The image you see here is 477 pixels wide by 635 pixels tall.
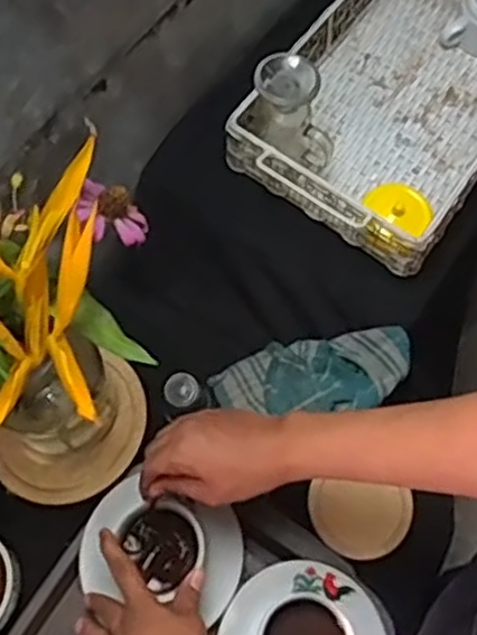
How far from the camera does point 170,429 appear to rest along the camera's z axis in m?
0.639

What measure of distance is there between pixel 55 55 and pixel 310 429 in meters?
0.358

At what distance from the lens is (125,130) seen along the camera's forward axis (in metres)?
0.735

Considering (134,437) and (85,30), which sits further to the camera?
(134,437)

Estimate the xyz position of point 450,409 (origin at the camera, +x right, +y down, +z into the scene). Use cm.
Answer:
(14.7, 6.0, 52.5)

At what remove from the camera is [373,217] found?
735 mm

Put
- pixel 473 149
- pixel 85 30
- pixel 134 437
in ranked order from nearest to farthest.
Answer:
pixel 85 30 → pixel 134 437 → pixel 473 149

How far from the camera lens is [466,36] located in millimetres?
845

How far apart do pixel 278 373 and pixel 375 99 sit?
351 mm

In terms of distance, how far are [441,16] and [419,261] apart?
35.1cm

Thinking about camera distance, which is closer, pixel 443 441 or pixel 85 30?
pixel 443 441

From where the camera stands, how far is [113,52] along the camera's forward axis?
0.659 metres

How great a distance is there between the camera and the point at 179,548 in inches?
27.63

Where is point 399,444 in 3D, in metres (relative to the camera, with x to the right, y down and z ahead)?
(0.115, 0.086, 0.545)

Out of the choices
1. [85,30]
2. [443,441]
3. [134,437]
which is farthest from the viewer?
[134,437]

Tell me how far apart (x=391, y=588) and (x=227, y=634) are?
235mm

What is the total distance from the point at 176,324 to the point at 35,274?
0.314 metres

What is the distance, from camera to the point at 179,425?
638 mm

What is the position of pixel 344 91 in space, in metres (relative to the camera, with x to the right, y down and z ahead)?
(0.129, -0.275, 0.871)

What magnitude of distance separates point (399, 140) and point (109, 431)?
1.474 feet

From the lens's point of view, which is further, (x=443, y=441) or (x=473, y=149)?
(x=473, y=149)

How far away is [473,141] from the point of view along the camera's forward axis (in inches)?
33.01

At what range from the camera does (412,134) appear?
84.4 cm
